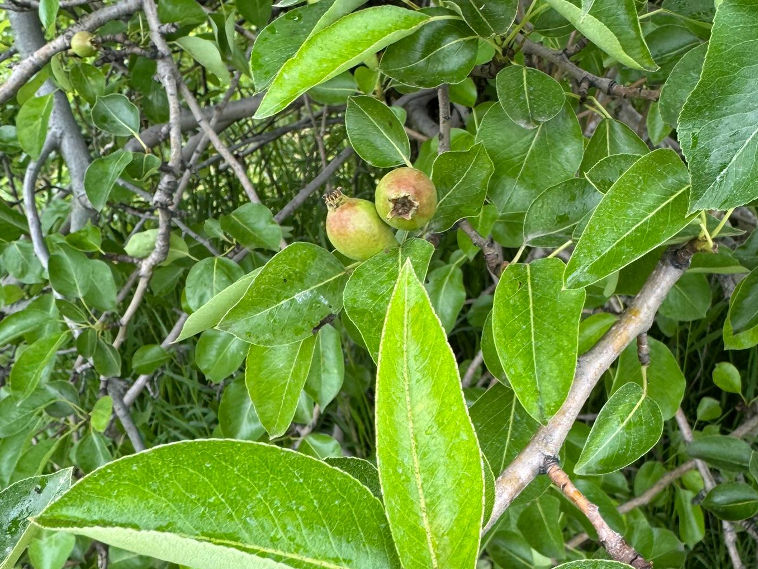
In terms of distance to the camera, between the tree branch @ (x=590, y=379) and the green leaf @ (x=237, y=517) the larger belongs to the tree branch.
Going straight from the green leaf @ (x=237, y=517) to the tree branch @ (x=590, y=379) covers 13 cm.
